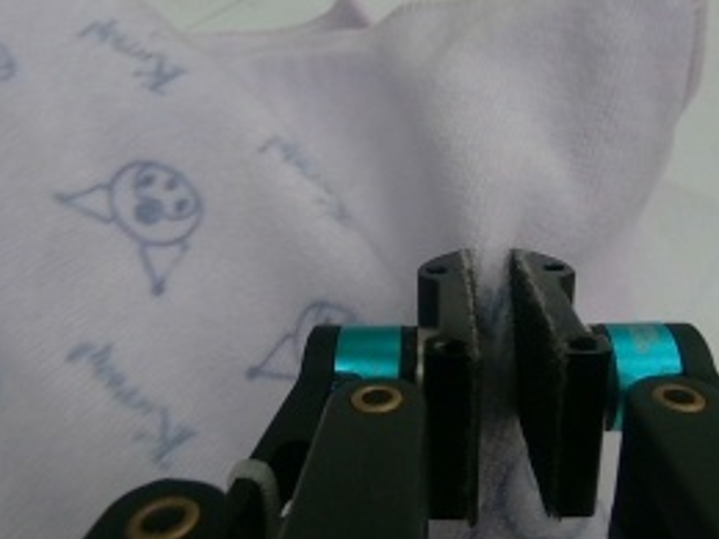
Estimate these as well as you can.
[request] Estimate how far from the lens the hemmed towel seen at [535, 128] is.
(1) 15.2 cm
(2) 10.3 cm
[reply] 1
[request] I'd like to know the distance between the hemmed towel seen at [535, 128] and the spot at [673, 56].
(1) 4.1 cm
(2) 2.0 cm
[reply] 1
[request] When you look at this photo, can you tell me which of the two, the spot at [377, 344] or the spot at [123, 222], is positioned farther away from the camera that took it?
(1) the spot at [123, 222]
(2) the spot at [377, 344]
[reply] 1
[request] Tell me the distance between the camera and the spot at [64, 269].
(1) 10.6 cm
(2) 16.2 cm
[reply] 2
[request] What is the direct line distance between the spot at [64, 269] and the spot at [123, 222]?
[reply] 1.9 cm
